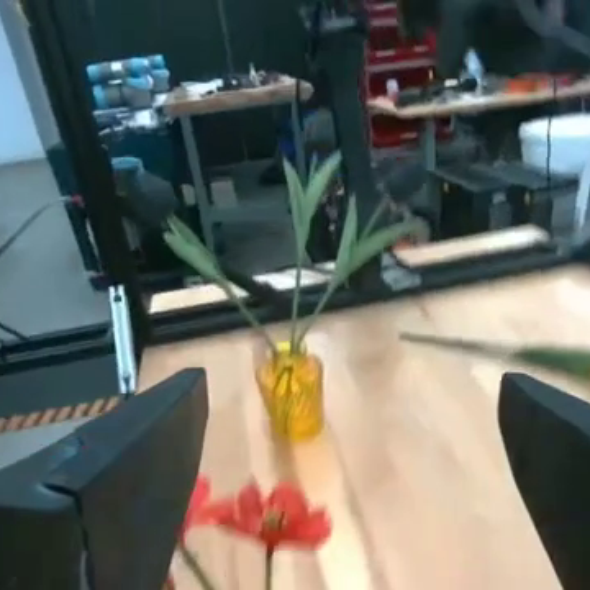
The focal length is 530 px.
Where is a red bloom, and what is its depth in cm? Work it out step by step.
Location: (277, 518)
Endpoints: (265, 545), (296, 489)
Size in pixels = sqrt((296 - 265)^2 + (545 - 489)^2) = 64 px
Real size ≈ 6.1 cm
Distance from the camera = focal length * real size / size in pixels = 530 * 6.1 / 64 = 50.5 cm
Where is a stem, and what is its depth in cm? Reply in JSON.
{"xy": [190, 559], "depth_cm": 46.3}
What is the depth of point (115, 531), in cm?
6.5
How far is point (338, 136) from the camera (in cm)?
62.4
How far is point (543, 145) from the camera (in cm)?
275.6
